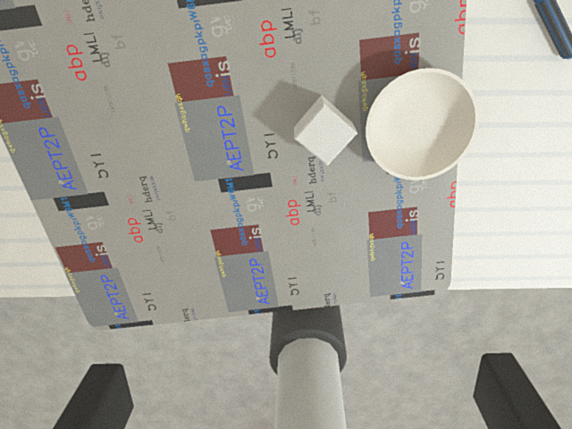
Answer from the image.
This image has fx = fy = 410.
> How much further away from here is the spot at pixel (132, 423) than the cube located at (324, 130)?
1651 mm behind.
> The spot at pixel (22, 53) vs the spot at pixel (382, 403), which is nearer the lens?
That would be the spot at pixel (22, 53).
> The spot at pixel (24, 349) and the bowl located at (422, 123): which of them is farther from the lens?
I think the spot at pixel (24, 349).
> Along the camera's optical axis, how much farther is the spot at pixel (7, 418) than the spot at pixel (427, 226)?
Depth difference is 1566 mm.
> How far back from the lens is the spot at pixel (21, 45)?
Roughly 347 mm.
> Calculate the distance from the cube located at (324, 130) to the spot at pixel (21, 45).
They're about 255 mm apart.
